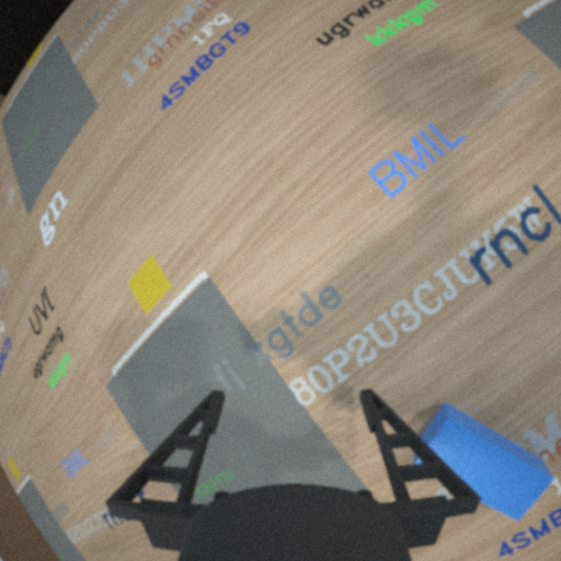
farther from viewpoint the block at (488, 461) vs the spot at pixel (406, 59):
the spot at pixel (406, 59)
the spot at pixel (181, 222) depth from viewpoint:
20.6 cm
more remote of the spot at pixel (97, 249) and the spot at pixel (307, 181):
the spot at pixel (97, 249)
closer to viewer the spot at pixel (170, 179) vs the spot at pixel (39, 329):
the spot at pixel (170, 179)
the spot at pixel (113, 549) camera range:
24.8 cm
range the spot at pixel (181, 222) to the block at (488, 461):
20.5 cm
